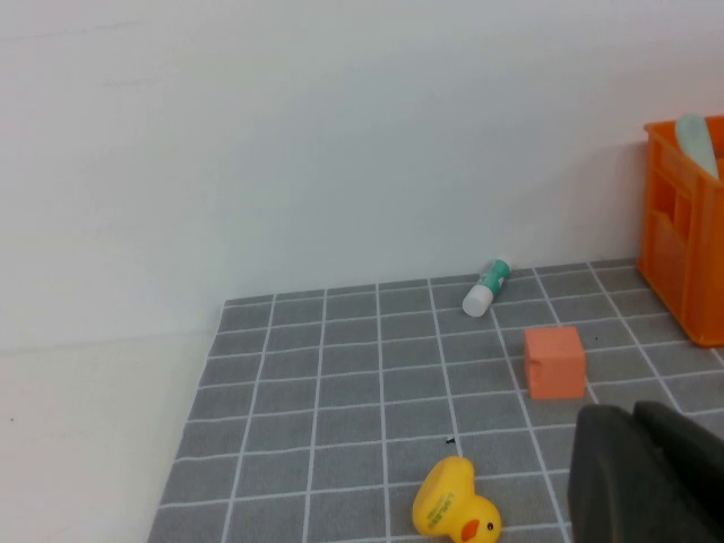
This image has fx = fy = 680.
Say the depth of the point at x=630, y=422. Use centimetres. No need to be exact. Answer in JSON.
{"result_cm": 10}
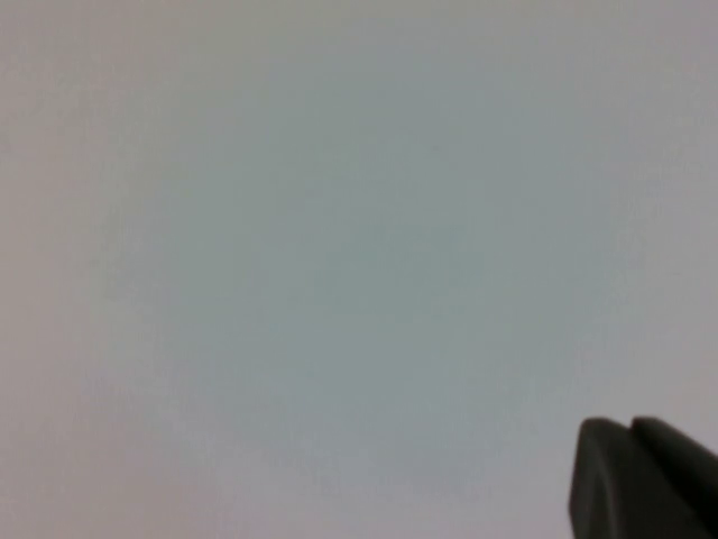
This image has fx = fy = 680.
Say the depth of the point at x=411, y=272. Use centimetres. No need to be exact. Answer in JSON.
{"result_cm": 36}
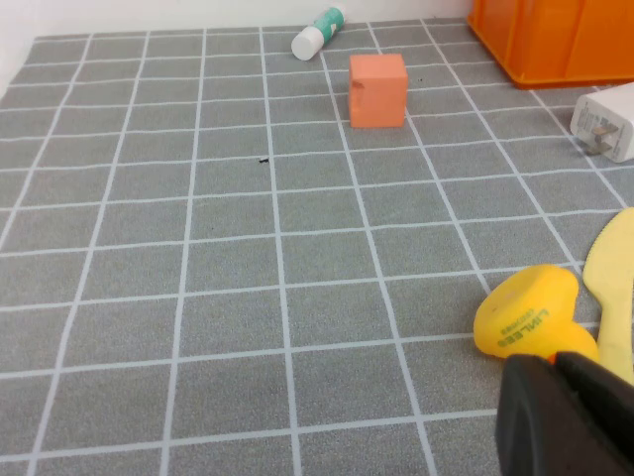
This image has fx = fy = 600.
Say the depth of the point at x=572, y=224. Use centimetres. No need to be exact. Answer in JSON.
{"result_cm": 33}
